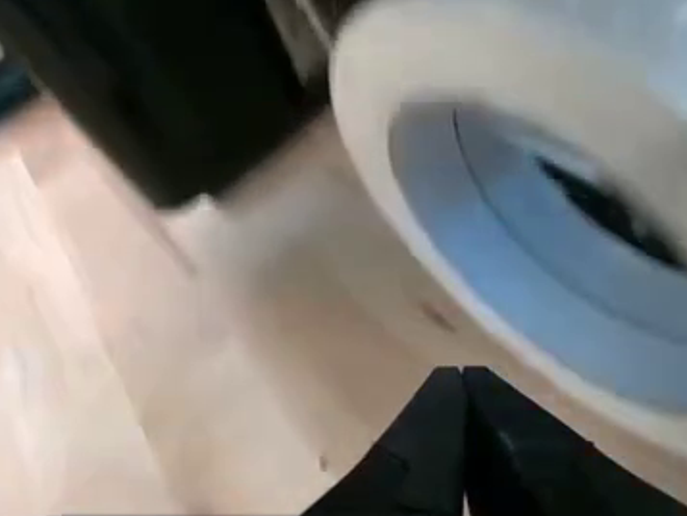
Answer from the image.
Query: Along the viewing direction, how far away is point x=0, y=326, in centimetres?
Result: About 31 centimetres.
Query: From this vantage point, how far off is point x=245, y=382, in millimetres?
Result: About 220 millimetres.
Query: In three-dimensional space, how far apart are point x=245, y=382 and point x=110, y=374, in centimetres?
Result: About 7 centimetres.
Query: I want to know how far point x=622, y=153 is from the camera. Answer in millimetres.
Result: About 76 millimetres.
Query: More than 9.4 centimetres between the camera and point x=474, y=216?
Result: Yes.
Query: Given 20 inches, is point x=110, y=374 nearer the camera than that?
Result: Yes.
